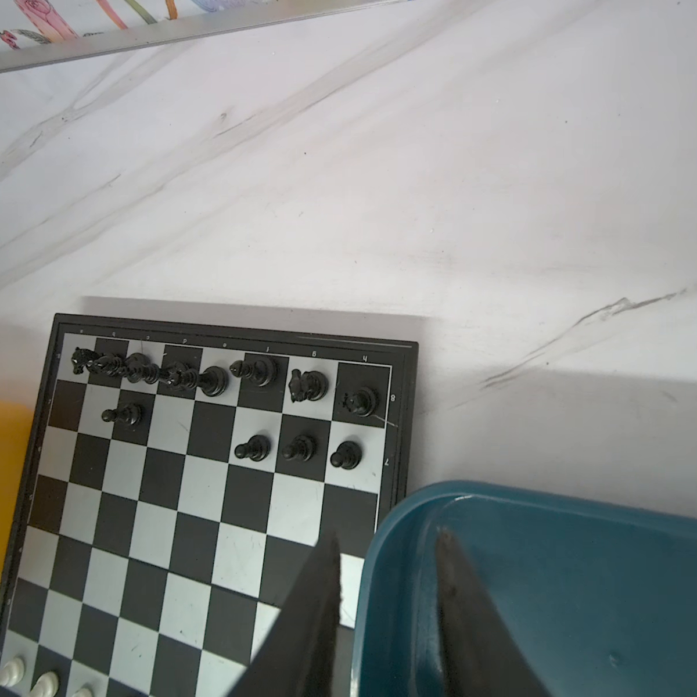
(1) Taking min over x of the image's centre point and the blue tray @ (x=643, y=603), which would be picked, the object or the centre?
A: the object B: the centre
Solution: B: the centre
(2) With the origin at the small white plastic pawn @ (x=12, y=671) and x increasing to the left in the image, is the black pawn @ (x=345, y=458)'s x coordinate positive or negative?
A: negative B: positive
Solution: A: negative
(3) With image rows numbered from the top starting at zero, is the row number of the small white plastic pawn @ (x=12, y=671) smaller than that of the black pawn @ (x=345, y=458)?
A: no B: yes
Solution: A: no
